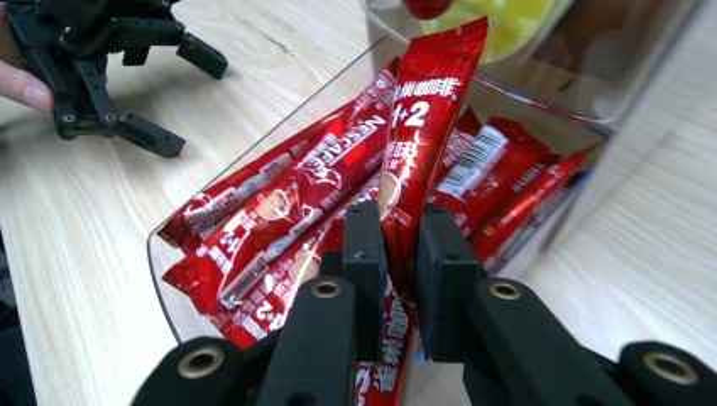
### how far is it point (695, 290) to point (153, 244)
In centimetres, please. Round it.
26 cm

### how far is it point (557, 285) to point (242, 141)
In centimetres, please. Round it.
23 cm

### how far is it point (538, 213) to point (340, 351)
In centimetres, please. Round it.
11 cm

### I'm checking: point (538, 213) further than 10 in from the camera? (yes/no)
No

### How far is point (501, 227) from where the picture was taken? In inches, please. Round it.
5 in

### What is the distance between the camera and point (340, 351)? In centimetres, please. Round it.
5 cm

